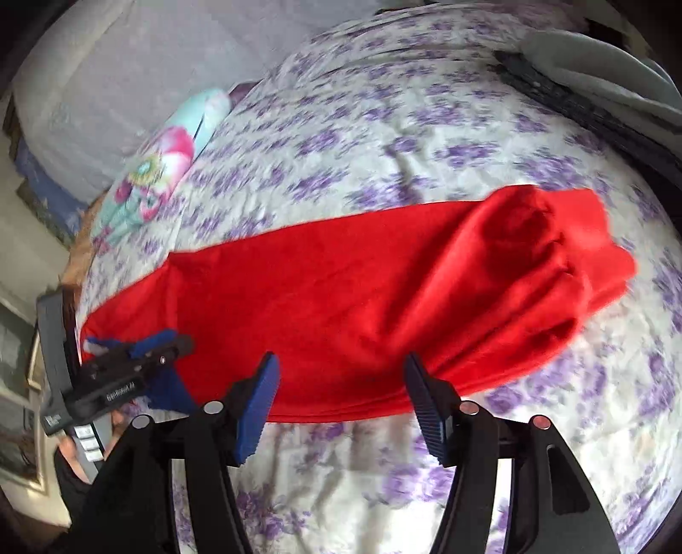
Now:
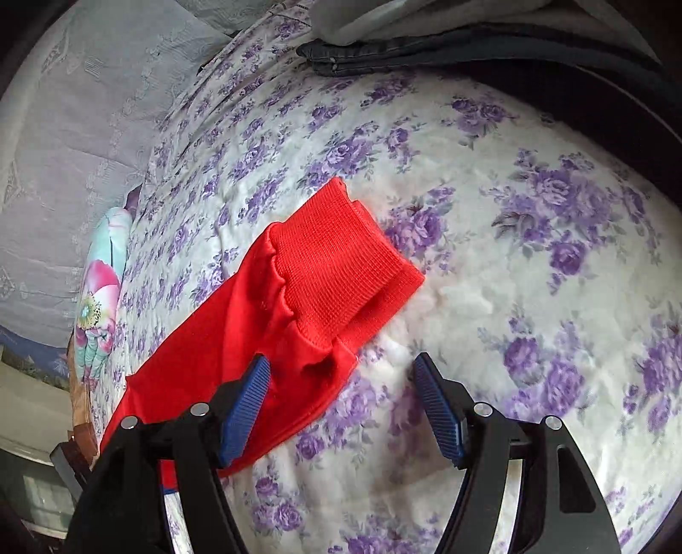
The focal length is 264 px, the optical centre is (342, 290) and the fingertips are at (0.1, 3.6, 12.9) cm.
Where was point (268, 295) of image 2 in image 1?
[537, 242]
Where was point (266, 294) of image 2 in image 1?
[534, 241]
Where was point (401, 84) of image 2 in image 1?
[596, 145]
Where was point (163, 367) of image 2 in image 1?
[257, 257]
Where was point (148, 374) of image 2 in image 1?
[221, 258]
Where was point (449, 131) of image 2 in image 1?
[633, 206]
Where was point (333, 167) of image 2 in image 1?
[548, 173]
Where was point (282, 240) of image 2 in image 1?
[554, 206]
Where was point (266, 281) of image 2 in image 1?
[531, 229]
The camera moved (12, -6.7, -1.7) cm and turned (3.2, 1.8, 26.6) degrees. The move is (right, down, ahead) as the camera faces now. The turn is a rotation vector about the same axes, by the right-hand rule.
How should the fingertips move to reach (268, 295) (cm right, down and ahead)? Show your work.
Match in image 1: (537, 242)
Lens distortion: too large to triangulate
Depth by eye ~ 13.5 cm
Right of the camera = (x - centre x) * depth / focal length = (268 - 342) * 13.5 / 264 = -3.8 cm
Down from the camera = (y - centre y) * depth / focal length = (295 - 290) * 13.5 / 264 = 0.3 cm
From the fingertips = (right, down, depth) - fingertips = (-3.8, 0.3, 13.5) - (0.1, 3.6, 12.9) = (-3.9, -3.3, 0.6) cm
Would the fingertips close on that exact spot? no
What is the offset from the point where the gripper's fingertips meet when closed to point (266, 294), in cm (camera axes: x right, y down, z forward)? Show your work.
Match in image 1: (534, 241)
Lens distortion: too large to triangulate
Depth by eye ~ 13.6 cm
Right of the camera = (x - centre x) * depth / focal length = (266 - 342) * 13.6 / 264 = -3.9 cm
Down from the camera = (y - centre y) * depth / focal length = (294 - 290) * 13.6 / 264 = 0.2 cm
From the fingertips = (right, down, depth) - fingertips = (-3.9, 0.2, 13.6) - (0.1, 3.6, 12.9) = (-4.0, -3.4, 0.7) cm
Would the fingertips close on that exact spot? no
